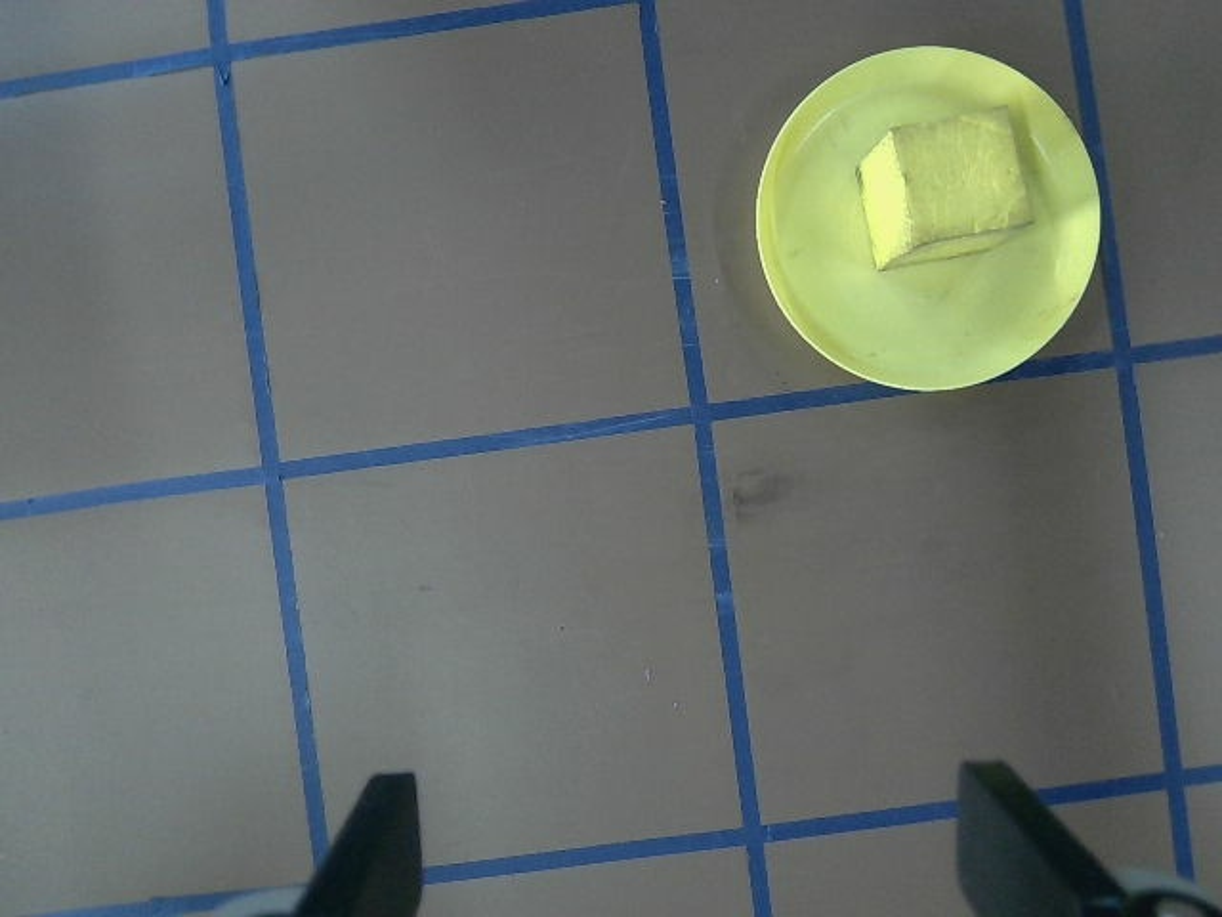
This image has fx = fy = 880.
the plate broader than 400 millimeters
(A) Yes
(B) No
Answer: B
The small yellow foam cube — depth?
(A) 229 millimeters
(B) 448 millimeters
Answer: B
